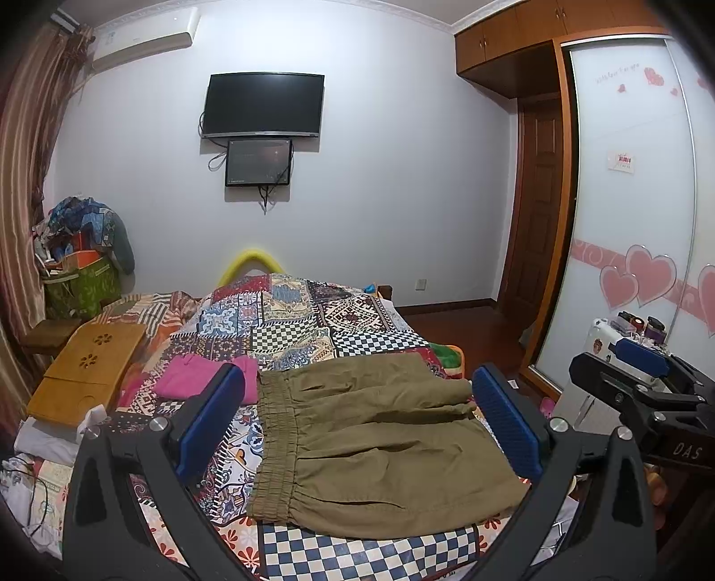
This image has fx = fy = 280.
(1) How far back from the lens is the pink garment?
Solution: 52.1 centimeters
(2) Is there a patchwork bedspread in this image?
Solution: yep
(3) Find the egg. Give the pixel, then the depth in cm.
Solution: no egg in this image
